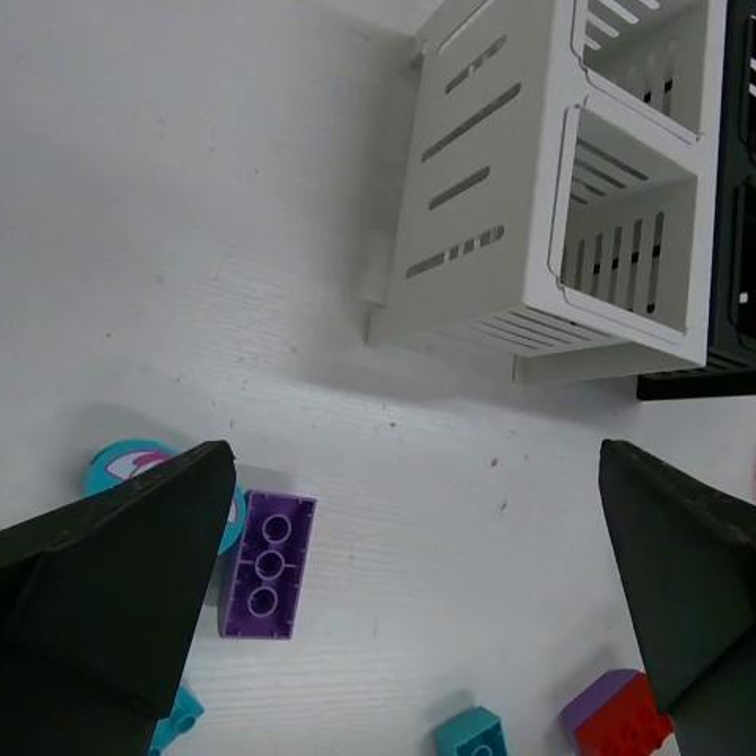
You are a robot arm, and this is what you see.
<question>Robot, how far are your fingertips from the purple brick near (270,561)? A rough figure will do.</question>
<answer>Around 161 mm.</answer>
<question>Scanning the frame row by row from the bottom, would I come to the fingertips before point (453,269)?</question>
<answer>Yes.</answer>
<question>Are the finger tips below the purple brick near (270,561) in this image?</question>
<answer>No.</answer>
